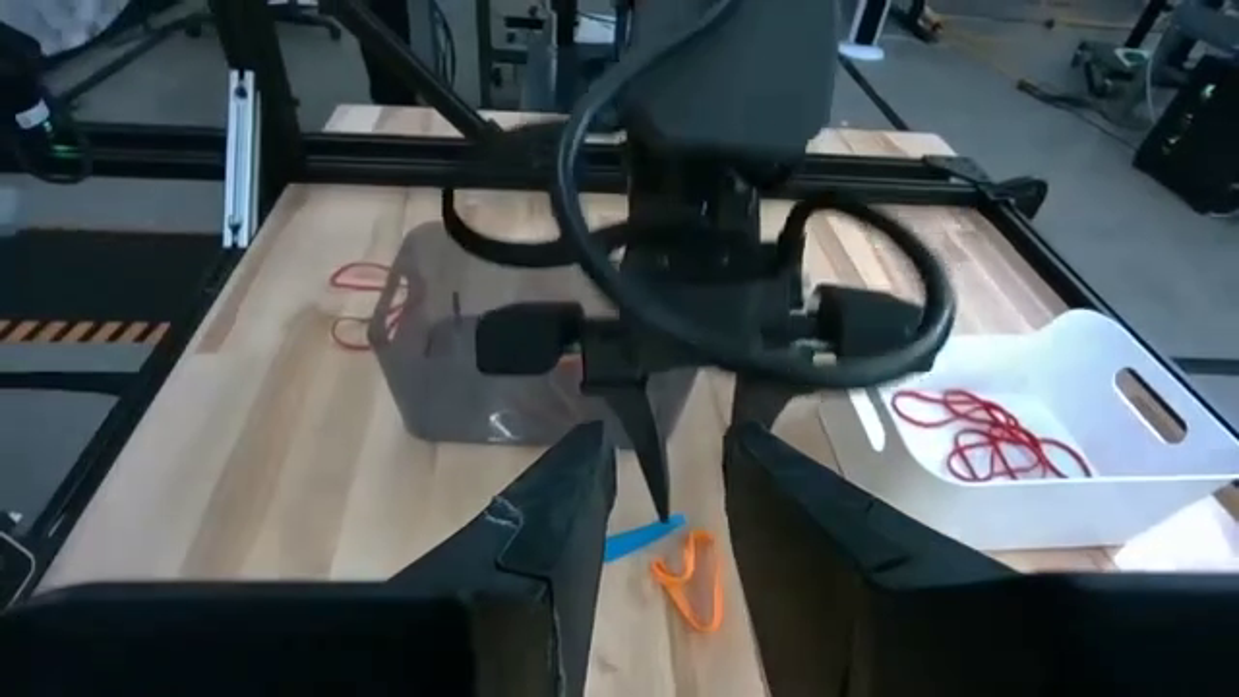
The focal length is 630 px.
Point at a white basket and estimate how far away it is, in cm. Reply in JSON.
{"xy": [1048, 370], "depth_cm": 44.8}
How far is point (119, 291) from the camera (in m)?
1.686
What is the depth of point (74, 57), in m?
2.862
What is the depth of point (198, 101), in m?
2.636
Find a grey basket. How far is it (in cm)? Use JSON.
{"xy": [461, 405], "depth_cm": 37.3}
